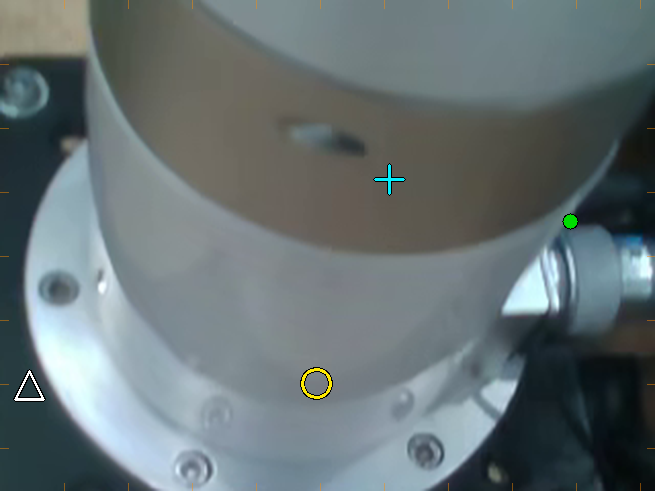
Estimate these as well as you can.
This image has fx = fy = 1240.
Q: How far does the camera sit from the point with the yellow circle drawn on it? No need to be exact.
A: 24 cm
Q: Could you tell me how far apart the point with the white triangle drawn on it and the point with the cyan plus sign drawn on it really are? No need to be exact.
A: 15 cm
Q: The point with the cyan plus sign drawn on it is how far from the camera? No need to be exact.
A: 17 cm
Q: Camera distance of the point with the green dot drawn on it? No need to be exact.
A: 30 cm
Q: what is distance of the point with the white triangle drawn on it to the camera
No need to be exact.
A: 29 cm
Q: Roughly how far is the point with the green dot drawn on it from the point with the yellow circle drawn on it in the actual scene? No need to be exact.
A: 9 cm
